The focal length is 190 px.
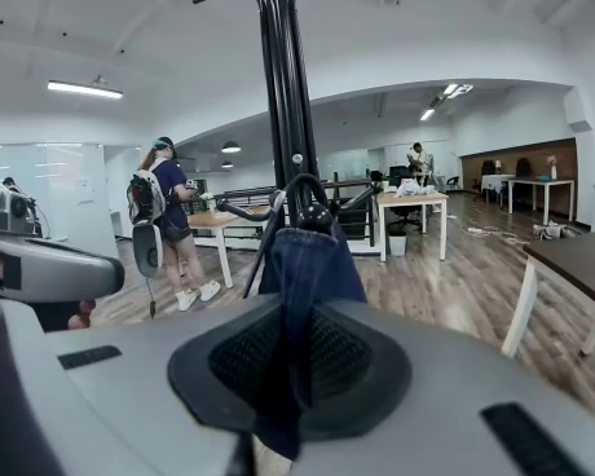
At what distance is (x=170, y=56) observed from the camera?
1.956m

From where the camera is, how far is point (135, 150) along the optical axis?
3.166m

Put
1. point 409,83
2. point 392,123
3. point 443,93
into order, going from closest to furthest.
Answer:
point 409,83
point 443,93
point 392,123

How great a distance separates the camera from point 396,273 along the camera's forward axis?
76.27 inches

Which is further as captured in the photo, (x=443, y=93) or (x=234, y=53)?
(x=443, y=93)

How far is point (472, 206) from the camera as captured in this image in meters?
3.598

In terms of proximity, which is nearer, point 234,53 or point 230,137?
point 234,53

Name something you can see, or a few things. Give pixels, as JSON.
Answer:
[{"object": "blue cloth", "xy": [309, 263]}, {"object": "hook", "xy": [309, 214]}]

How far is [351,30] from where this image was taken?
1594 mm

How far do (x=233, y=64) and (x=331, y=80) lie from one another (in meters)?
1.544

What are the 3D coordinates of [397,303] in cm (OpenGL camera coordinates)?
(81.8, -56.0, -151.7)

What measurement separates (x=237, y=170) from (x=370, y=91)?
325.0cm

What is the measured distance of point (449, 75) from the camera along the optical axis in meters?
1.450

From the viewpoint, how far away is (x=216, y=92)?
2375mm

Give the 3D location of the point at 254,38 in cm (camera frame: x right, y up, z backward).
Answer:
(-61.5, 277.8, -181.9)

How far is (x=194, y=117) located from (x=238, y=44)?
1409 mm

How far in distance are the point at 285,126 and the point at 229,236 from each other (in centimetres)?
357.1

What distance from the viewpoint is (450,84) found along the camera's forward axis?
1591 millimetres
